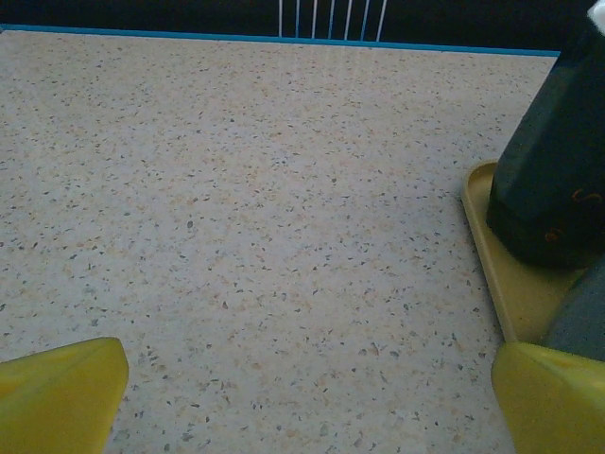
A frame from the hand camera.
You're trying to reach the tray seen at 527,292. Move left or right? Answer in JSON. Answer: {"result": "right"}
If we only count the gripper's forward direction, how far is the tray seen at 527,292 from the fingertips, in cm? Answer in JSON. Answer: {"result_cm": 8.9}
